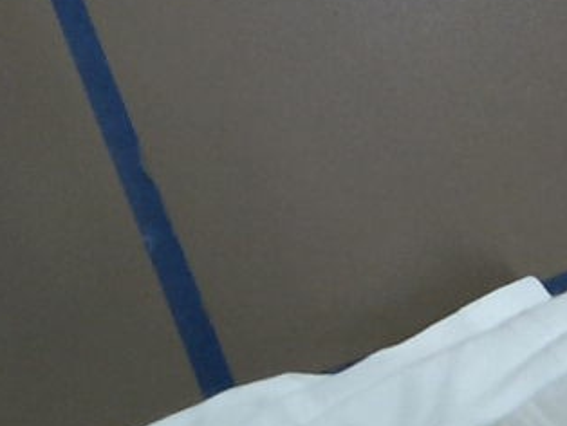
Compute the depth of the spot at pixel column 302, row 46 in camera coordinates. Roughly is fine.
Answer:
26 cm
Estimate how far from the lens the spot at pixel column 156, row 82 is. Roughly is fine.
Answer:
26 cm
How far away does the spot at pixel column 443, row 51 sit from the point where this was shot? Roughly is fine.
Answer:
25 cm
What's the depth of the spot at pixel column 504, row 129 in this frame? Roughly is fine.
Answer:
25 cm
